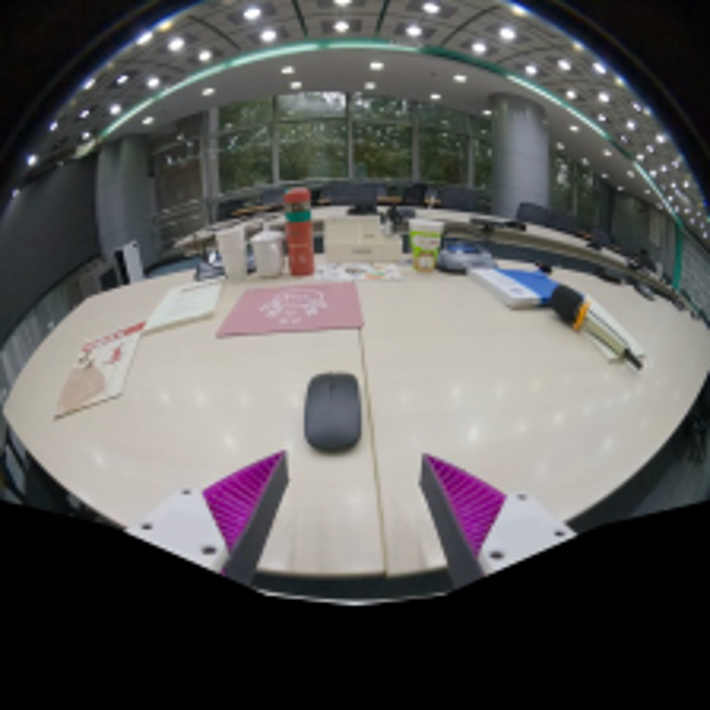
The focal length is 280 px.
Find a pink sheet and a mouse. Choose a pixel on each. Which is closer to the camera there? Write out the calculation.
Pink sheet: at (328, 305), depth ≈ 52.4 cm
Mouse: at (334, 413), depth ≈ 26.8 cm
Compare the depths: 26.8 < 52.4
Closer: mouse
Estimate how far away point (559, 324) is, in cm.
47.1
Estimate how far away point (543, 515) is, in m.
0.075
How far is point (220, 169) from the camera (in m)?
3.903
